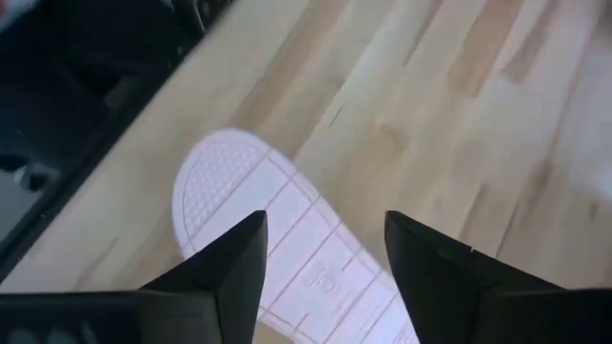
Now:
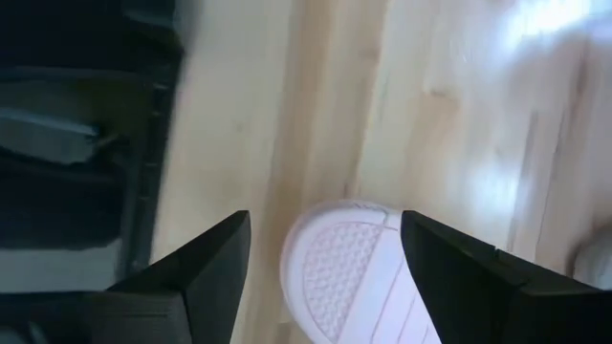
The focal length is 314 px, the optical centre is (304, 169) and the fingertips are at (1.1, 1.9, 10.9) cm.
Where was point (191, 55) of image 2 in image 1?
[207, 41]
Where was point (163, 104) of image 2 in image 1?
[174, 61]
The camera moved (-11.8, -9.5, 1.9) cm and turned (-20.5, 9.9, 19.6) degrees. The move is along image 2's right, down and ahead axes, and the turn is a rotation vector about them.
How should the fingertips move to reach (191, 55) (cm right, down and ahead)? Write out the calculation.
Same point in image 1: (207, 41)
Lens distortion: small
Without the rotation = (207, 41) rotated by (20.5, -9.9, -19.6) degrees = (35, -69)
Parallax in x = 35 − 191 = -156 px
Pixels from centre = 35 − 304 = -269 px
Depth = (focal length × move right − pixels from centre × move ahead) / parallax = (314 × (-11.8) − (-269) × 1.9) / (-156) = (-3705.2 − (-511.1)) / (-156) = -3194.1 / (-156) = 20.5 cm
Right of the camera = (x − centre x) × depth / focal length = (191 − 304) × 20.5 / 314 = -7.4 cm
Down from the camera = (y − centre y) × depth / focal length = (55 − 169) × 20.5 / 314 = -7.4 cm
Offset = (right, down, depth) − fingertips = (-7.4, -7.4, 20.5) − (1.1, 1.9, 10.9) = (-8.5, -9.3, 9.6) cm
Would the fingertips close on that exact spot? no
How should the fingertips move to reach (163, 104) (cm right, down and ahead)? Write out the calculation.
Same point in image 1: (174, 61)
Lens distortion: small
Without the rotation = (174, 61) rotated by (20.5, -9.9, -19.6) degrees = (7, -26)
Parallax in x = 7 − 163 = -156 px
Pixels from centre = 7 − 304 = -297 px
Depth = (focal length × move right − pixels from centre × move ahead) / parallax = (314 × (-11.8) − (-297) × 1.9) / (-156) = (-3705.2 − (-564.3)) / (-156) = -3140.9 / (-156) = 20.1 cm
Right of the camera = (x − centre x) × depth / focal length = (163 − 304) × 20.1 / 314 = -9.0 cm
Down from the camera = (y − centre y) × depth / focal length = (104 − 169) × 20.1 / 314 = -4.2 cm
Offset = (right, down, depth) − fingertips = (-9.0, -4.2, 20.1) − (1.1, 1.9, 10.9) = (-10.1, -6.1, 9.2) cm
Would the fingertips close on that exact spot? no
